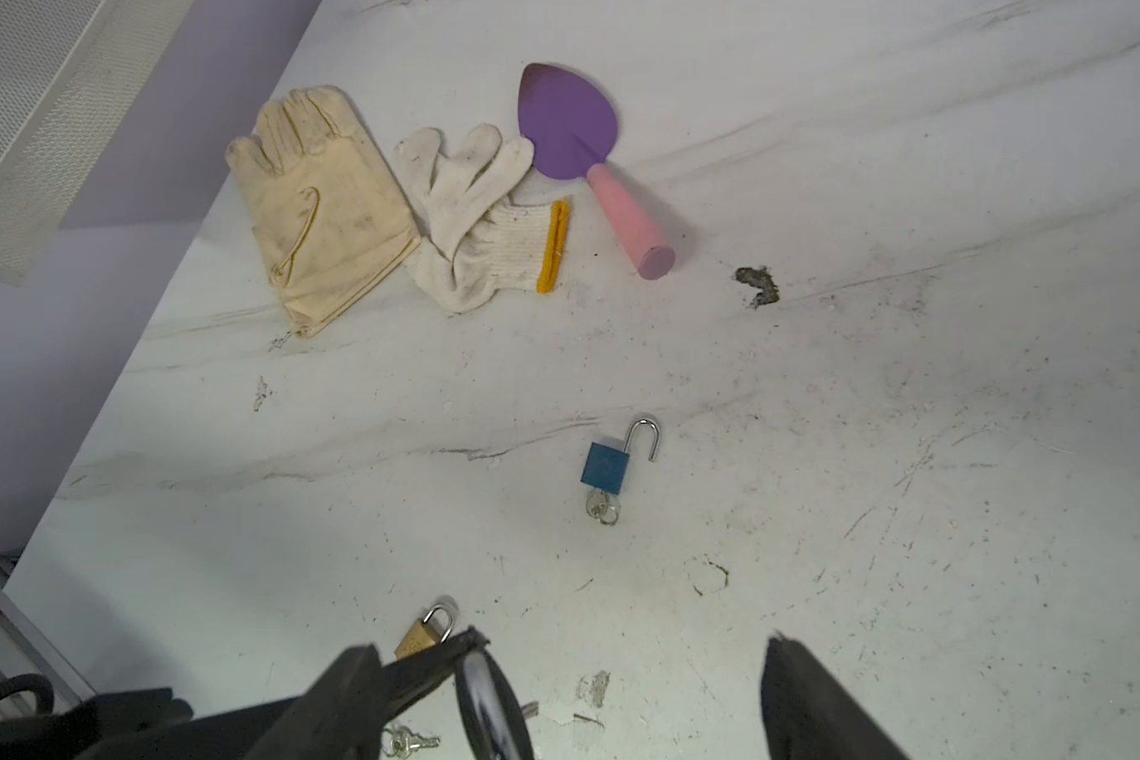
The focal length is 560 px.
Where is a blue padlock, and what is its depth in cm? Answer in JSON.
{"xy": [605, 460], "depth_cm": 34.3}
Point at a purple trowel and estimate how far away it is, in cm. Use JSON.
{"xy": [567, 114], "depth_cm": 43.3}
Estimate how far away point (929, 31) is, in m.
0.37
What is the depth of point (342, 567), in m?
0.39
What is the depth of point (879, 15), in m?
0.39
